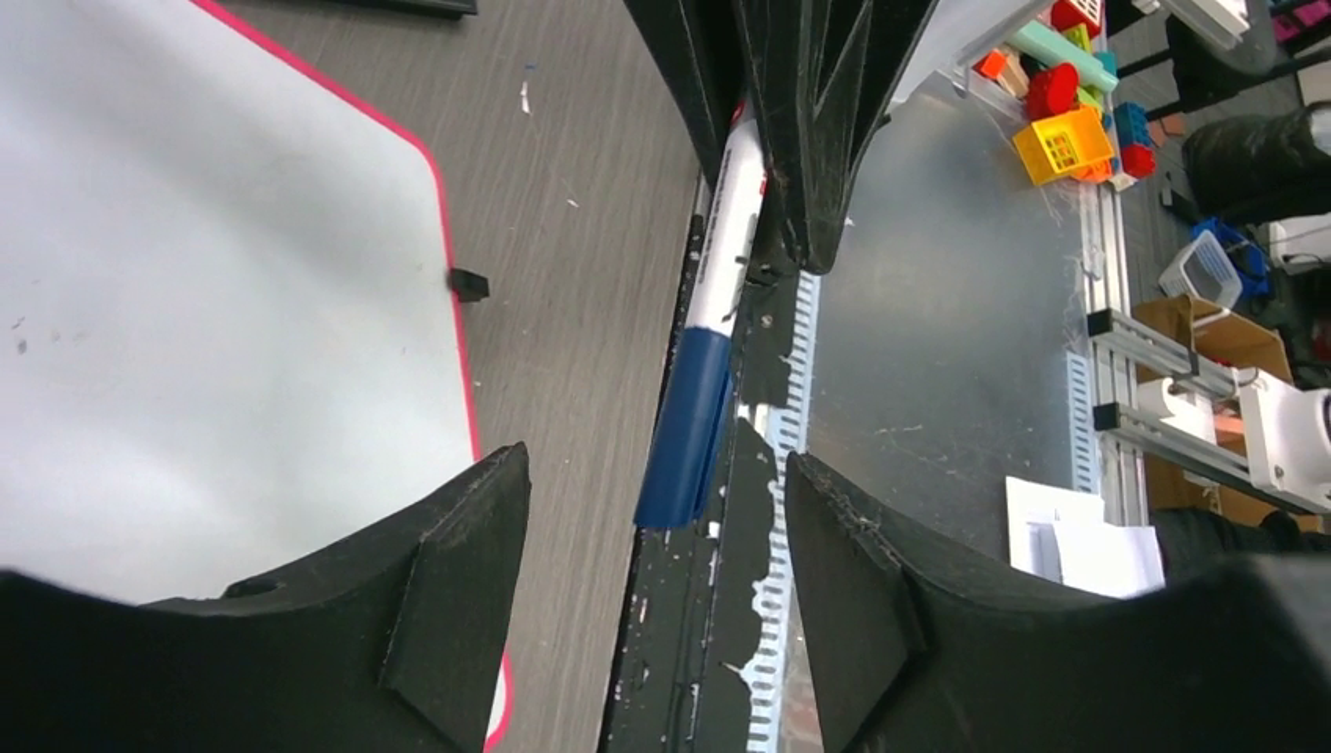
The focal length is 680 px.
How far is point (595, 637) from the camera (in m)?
0.437
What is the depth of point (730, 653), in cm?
47.3
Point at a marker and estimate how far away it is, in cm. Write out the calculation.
Location: (691, 422)
Edges: (666, 526), (758, 130)
Span in the image = √((758 − 666)² + (526 − 130)²) = 407 px
Real span ≈ 8.5 cm
Depth = focal length × real span ÷ span in the image = 680 × 8.5 ÷ 407 = 14.2 cm
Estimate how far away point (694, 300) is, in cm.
14.1
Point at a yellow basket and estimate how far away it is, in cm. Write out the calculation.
Location: (1060, 145)
Edges: (1053, 118), (1072, 171)
Span in the image = √((1072 − 1053)² + (171 − 118)²) = 56 px
Real span ≈ 6.6 cm
Depth = focal length × real span ÷ span in the image = 680 × 6.6 ÷ 56 = 80.1 cm
